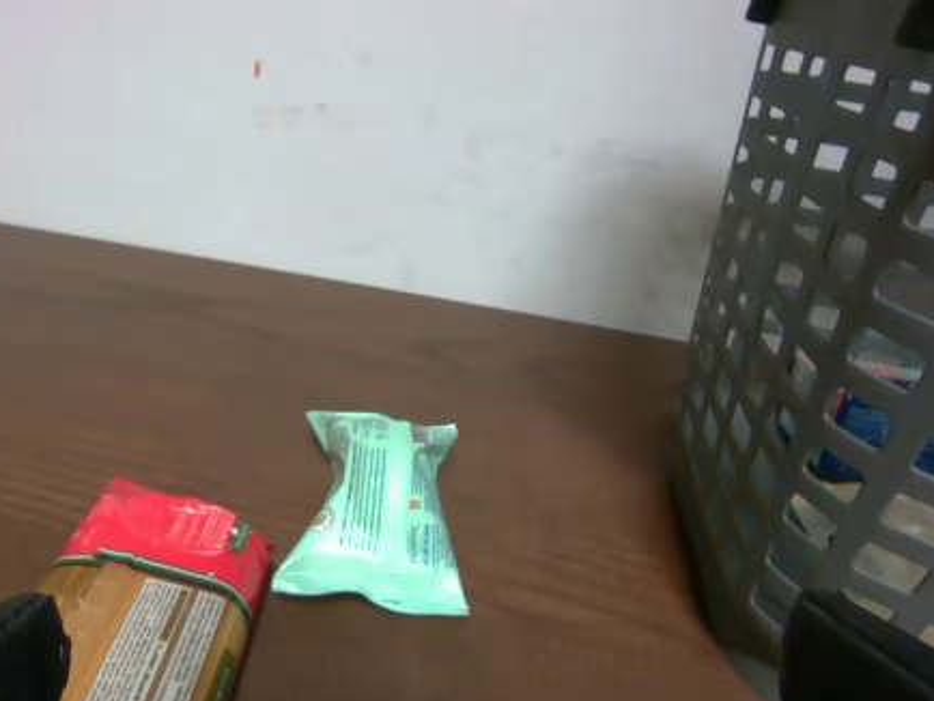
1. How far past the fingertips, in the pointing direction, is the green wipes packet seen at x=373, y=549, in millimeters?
Estimated 180 mm.
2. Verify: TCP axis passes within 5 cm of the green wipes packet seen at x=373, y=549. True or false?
false
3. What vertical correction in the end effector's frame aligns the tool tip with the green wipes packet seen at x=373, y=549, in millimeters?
It's 132 mm down.
